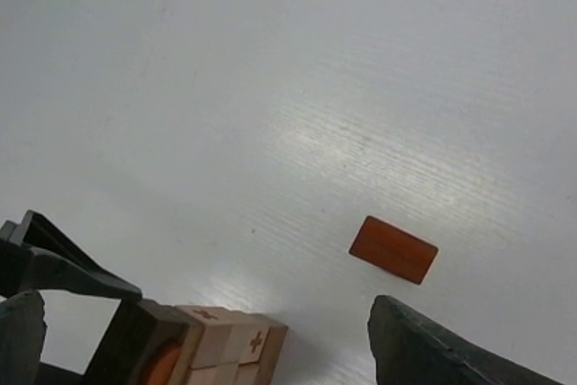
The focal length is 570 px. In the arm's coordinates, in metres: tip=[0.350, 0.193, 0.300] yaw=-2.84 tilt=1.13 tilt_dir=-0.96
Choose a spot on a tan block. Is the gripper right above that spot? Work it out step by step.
Tan block: pixel (200, 381)
Going straight down, the gripper lands at: (455, 317)
Offset right in the picture ≈ -0.135 m
Offset up in the picture ≈ -0.041 m
Picture right, in the arm's axes = (cos(yaw), sin(yaw)) = (cos(-2.84), sin(-2.84)) = (-0.955, -0.297)
Picture up, in the arm's axes = (-sin(yaw), cos(yaw)) = (0.297, -0.955)
Move = offset right × picture right + offset up × picture up = -0.135 × (-0.955, -0.297) + (-0.041) × (0.297, -0.955) = (0.117, 0.079) m
New position = tip + move = (0.350, 0.193) + (0.117, 0.079) = (0.467, 0.272) m
Length of the move = √(0.117² + 0.079²) = 0.141 m
Lined up (within 0.02 m)? 0.141 ≥ 0.02, so no
